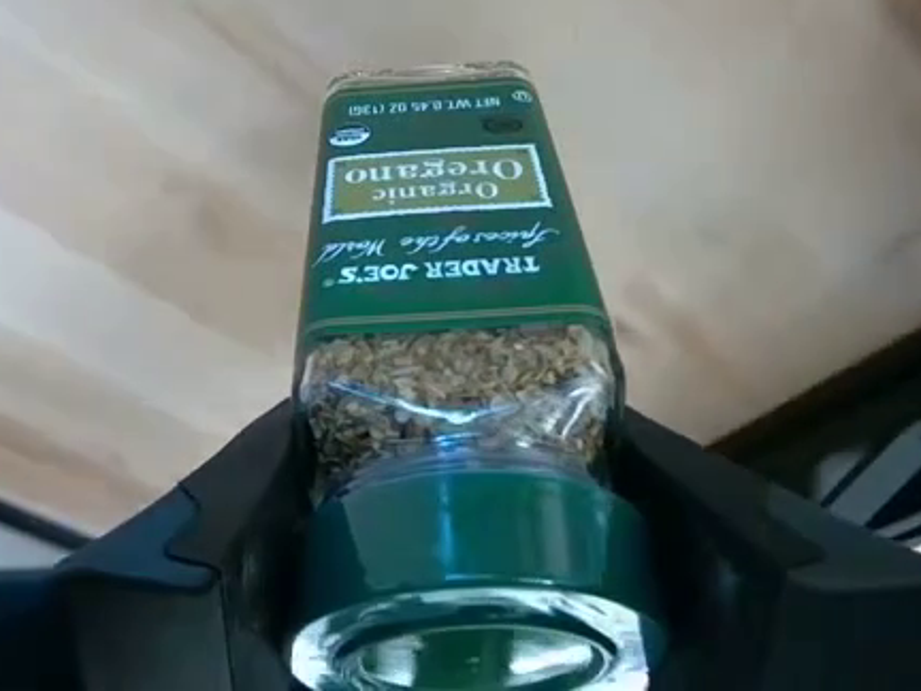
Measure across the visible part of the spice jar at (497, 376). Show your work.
Actual size ~ 3.9 cm
Endpoints: (297, 376), (621, 376)
Size in pixels = 621 - 297 = 324 px
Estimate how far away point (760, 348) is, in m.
0.21
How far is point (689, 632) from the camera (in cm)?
7.3
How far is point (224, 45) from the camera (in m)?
0.16
